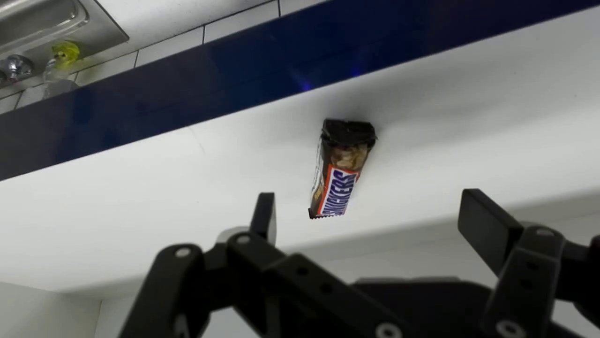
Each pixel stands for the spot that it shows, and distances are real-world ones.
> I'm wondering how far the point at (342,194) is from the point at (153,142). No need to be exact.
13 cm.
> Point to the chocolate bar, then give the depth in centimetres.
(340,174), 22 cm
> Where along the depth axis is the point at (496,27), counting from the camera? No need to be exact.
17 cm.
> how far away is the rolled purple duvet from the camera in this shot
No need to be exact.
There isn't a rolled purple duvet in this view.
